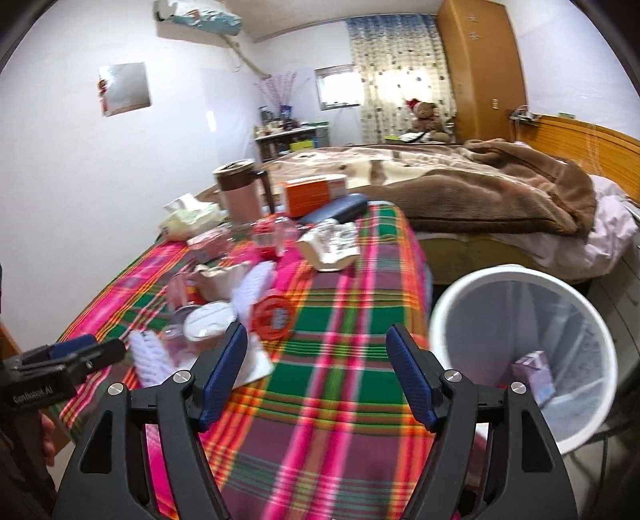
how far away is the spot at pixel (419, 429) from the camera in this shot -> 13.2cm
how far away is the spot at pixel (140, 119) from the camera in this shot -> 110.3cm
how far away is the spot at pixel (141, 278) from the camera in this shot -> 39.5cm
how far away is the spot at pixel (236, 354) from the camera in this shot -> 9.6cm
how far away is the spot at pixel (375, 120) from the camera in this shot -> 228.8cm
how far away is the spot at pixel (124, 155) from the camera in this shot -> 107.5cm
